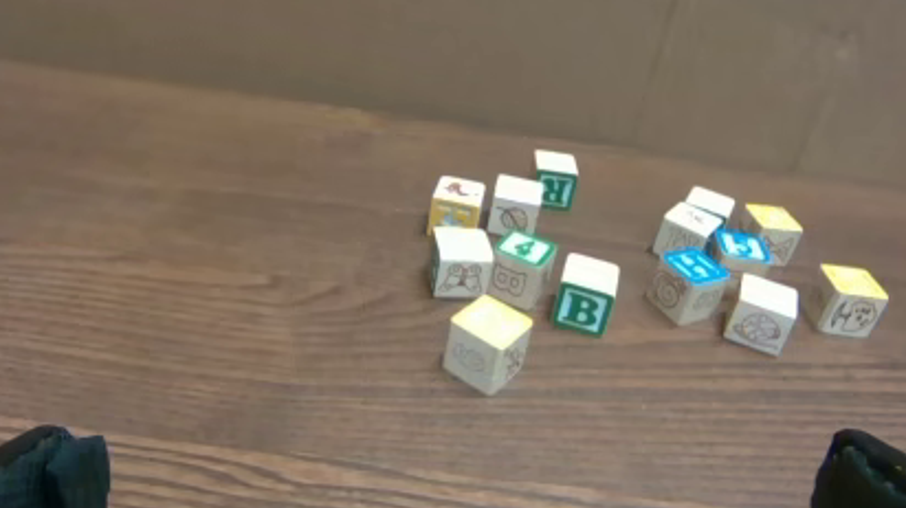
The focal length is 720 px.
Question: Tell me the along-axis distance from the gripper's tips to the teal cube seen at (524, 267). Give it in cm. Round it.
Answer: The teal cube seen at (524, 267): 27 cm.

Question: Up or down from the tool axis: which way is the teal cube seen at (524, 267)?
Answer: Move down.

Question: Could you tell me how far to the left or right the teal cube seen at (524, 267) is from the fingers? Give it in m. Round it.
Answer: From here, 0.05 m to the right.

